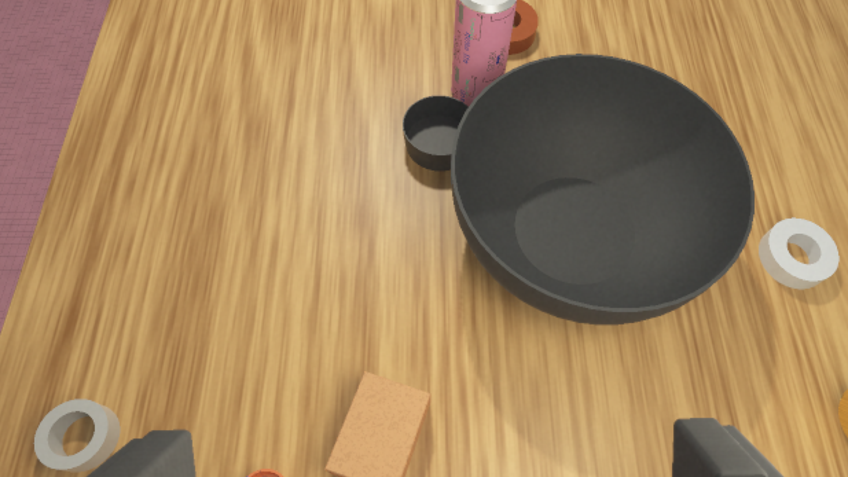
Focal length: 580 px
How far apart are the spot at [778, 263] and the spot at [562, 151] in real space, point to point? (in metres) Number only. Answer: 0.222
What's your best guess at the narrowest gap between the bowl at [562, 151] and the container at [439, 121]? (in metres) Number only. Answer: 0.022
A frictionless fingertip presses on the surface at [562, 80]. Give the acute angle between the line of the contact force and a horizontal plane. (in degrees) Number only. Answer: 9
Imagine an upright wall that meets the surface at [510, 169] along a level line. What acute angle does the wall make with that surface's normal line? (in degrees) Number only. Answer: 39
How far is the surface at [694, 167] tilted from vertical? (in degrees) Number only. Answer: 25
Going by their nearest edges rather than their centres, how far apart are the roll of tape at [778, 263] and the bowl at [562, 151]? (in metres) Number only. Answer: 0.073
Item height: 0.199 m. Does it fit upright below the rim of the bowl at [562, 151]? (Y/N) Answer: N
